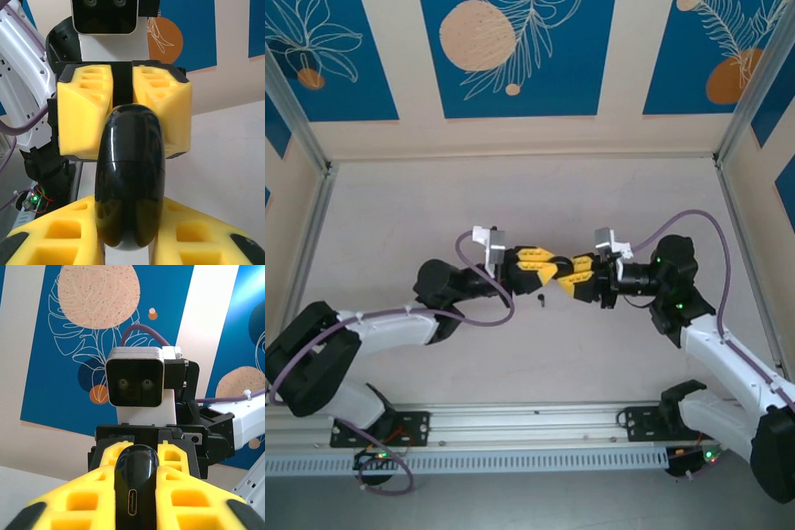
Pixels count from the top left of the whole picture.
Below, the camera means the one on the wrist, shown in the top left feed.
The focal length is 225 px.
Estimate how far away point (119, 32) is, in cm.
15.1
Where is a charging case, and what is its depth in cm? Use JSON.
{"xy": [129, 173], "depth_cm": 6.2}
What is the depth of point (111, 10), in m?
0.142
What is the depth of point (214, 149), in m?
0.559
